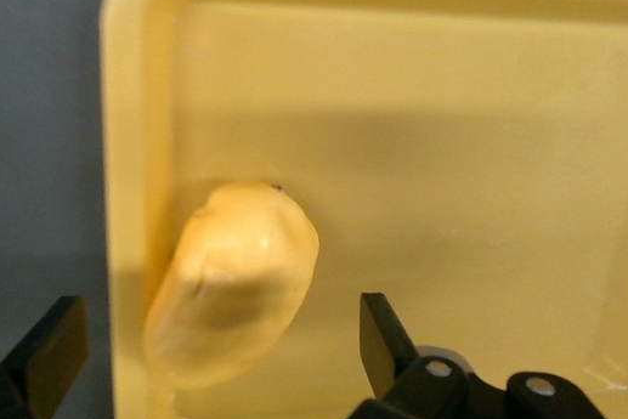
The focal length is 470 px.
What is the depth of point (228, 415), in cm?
24.4
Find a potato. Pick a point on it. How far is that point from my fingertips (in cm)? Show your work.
Where the fingertips would meet: at (224, 325), depth ≈ 16.4 cm
Potato: at (232, 283), depth ≈ 18.5 cm
Forward = object depth - fingertip depth = 18.5 - 16.4 = 2.1 cm
Right of the fingertips ≈ 0.2 cm
Down from the fingertips ≈ -0.9 cm
Total distance = sqrt(forward^2 + right^2 + down^2) = sqrt(2.1^2 + 0.2^2 + (-0.9)^2) = 2.3 cm
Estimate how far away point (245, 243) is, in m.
0.185
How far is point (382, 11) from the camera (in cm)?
20.8
